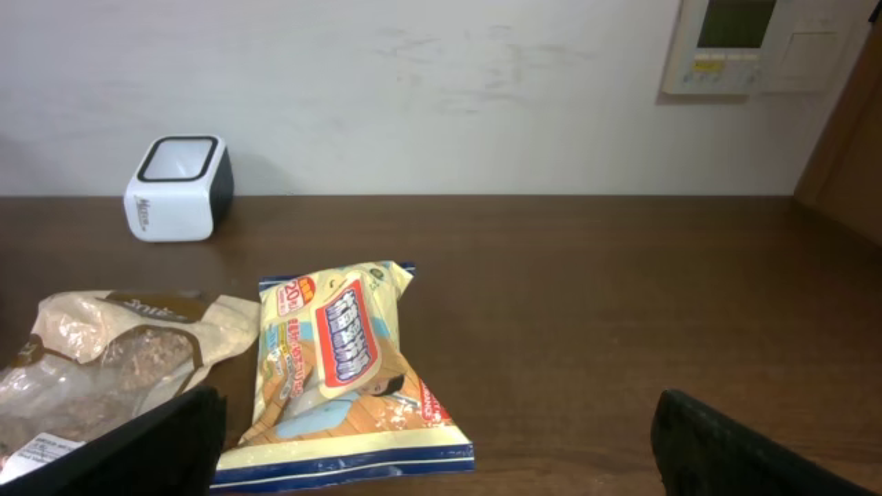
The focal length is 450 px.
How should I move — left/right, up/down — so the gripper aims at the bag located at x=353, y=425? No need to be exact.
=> Adjust 0.04 metres left and 0.11 metres down.
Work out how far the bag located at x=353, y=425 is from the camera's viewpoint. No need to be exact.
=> The depth is 0.23 metres.
